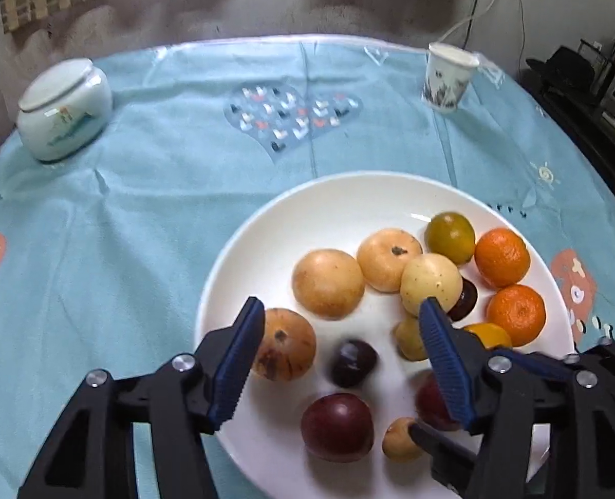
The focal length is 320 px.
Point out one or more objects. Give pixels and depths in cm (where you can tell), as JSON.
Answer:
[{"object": "green-yellow citrus", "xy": [449, 237], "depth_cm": 20.7}, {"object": "paper cup", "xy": [447, 77], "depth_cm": 32.7}, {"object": "dark plum", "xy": [353, 362], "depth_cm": 16.1}, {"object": "white plate", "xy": [289, 223], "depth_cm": 22.0}, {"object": "white lidded jar", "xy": [63, 109]}]

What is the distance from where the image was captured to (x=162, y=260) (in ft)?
0.733

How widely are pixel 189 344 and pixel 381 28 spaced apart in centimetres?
104.9

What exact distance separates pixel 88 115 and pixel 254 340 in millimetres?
336

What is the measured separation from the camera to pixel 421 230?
24.0 cm

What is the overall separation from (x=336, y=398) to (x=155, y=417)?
0.342 feet

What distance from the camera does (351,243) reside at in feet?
0.762

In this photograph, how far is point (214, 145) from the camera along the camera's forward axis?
0.302 metres

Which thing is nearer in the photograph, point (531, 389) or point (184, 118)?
point (531, 389)

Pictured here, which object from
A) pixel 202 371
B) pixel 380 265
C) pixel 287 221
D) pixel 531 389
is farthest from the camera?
pixel 287 221

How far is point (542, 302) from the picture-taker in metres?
0.174

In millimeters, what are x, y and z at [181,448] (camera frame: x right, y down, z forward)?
(-27, 42, 52)

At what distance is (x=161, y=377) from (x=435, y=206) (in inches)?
9.09

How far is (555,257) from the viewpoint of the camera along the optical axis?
24.0 centimetres

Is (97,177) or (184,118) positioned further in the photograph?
(184,118)

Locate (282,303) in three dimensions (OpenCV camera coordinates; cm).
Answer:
(-1.7, 3.5, 20.5)

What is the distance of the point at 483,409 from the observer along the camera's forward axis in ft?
0.201

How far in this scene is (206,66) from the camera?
1.291ft
